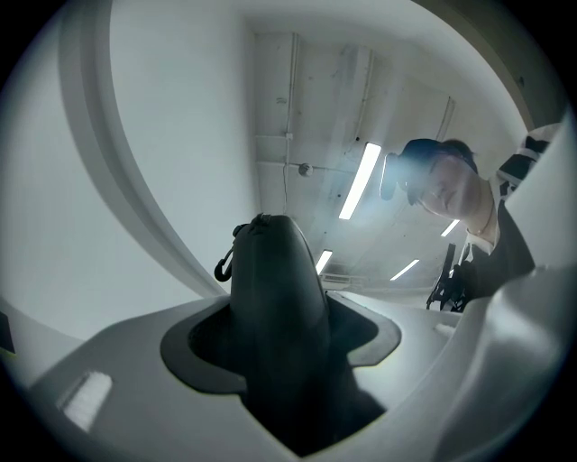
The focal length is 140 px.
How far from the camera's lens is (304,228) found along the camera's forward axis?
3316 mm

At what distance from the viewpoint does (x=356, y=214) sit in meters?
2.808

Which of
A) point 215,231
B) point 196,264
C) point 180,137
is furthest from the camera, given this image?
point 215,231

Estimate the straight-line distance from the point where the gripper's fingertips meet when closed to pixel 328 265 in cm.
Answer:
476.5

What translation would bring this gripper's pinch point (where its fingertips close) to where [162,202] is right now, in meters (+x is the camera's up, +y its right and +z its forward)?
(0.184, -0.607, 0.410)

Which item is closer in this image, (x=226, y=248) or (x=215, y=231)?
(x=215, y=231)

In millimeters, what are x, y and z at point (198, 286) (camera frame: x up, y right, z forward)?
(-542, -829, 1109)

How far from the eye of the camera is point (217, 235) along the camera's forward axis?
114.0cm

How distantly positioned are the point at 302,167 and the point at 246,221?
1082 millimetres

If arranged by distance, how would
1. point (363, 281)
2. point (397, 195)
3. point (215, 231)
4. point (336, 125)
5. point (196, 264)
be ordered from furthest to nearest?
1. point (363, 281)
2. point (397, 195)
3. point (336, 125)
4. point (215, 231)
5. point (196, 264)

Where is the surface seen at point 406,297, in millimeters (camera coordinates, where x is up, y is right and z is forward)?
(-2857, 5038, 4275)

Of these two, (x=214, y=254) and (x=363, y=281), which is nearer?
(x=214, y=254)

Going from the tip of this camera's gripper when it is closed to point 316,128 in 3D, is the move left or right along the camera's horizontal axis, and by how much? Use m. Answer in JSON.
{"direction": "right", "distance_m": 0.438}

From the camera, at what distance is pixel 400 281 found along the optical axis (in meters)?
4.445

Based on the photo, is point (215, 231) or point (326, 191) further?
point (326, 191)

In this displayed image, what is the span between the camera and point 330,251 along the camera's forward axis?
2.929 metres

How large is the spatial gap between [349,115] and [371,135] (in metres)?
0.483

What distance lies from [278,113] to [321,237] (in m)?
2.876

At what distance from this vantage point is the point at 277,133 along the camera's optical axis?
1632 mm

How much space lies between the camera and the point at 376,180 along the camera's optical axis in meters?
2.179

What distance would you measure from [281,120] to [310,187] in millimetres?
1271

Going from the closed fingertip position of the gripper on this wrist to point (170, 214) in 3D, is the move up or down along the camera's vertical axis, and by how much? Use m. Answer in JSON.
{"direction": "up", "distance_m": 0.133}

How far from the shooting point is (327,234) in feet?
11.115

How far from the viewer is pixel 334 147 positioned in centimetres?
186.0

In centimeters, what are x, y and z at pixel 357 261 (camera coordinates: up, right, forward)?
(-103.7, 232.0, 408.8)

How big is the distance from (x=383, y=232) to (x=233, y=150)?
364.4 centimetres

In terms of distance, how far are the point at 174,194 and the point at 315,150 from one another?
79.45 inches
